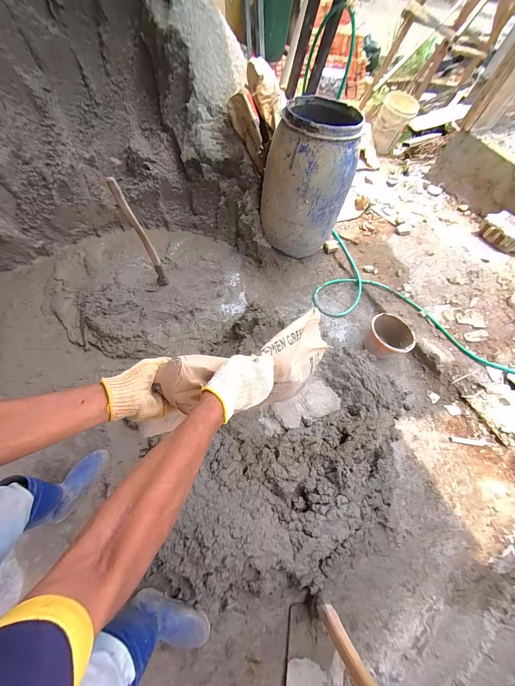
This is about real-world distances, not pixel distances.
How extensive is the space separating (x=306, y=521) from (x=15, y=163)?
8.829ft

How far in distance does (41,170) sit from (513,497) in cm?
332.7

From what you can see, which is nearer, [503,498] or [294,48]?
[503,498]

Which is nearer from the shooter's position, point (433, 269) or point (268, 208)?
point (268, 208)

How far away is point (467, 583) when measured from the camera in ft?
3.355

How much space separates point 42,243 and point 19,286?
1.132 ft

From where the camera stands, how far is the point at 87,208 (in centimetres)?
178.2

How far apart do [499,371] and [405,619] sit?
131.6cm

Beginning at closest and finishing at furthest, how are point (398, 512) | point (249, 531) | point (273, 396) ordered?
1. point (273, 396)
2. point (249, 531)
3. point (398, 512)

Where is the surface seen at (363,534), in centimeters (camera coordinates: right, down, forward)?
(40.0, 72.4, 96.1)

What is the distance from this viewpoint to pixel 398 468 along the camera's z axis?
1.201m

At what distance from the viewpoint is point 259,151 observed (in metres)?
1.611

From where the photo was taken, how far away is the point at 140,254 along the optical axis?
5.611 ft

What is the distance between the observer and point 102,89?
6.377ft

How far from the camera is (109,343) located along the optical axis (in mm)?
1344

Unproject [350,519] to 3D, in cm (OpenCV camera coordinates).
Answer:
(34.4, 65.0, 93.8)

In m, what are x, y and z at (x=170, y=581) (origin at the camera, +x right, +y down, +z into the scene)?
(-0.300, 0.822, 0.877)

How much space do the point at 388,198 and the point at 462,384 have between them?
1692 millimetres

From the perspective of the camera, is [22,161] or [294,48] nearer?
[294,48]

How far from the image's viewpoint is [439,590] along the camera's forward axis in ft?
3.302

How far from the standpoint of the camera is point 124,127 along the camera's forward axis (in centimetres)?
198.0

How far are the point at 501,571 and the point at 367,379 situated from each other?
0.888m

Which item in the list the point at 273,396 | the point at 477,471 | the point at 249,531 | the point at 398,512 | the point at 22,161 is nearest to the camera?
the point at 273,396
